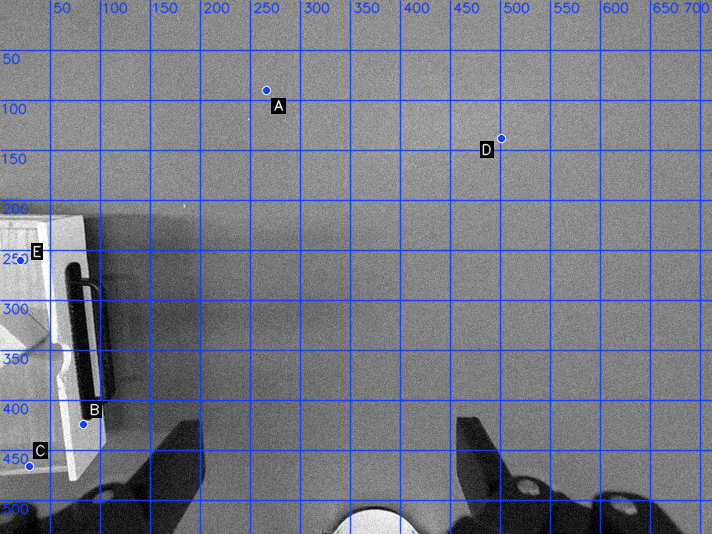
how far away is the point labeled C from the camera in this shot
0.542 metres

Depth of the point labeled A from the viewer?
0.576 metres

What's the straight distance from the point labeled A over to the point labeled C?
0.573 metres

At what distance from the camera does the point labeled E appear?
0.528 metres

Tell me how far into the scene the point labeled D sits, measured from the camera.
0.579 metres

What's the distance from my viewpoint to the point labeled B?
0.542 metres

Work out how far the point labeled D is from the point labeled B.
0.659 metres

